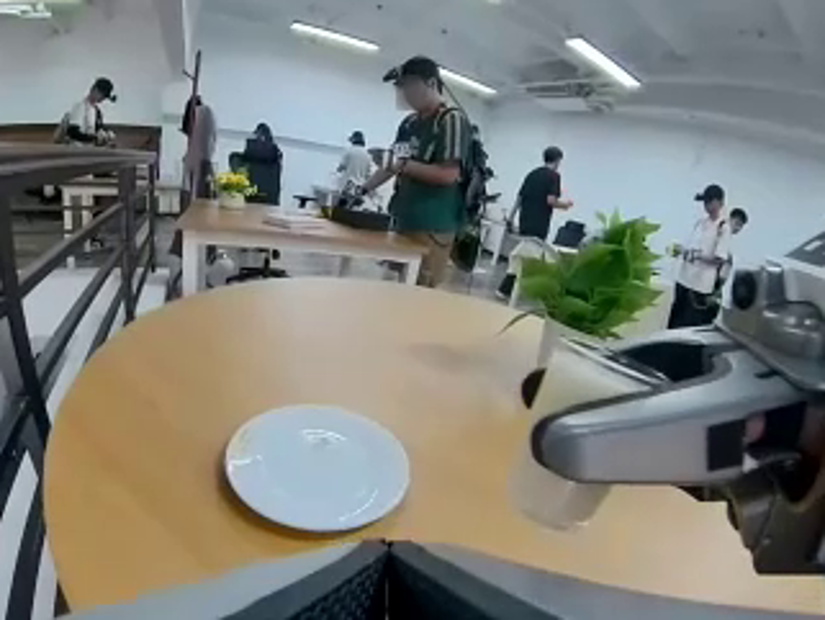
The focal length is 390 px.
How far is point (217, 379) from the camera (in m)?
0.41
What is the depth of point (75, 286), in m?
2.29
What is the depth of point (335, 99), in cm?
556.9
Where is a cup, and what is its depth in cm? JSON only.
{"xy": [558, 505], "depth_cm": 15.5}
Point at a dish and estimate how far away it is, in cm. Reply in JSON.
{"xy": [319, 464], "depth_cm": 31.9}
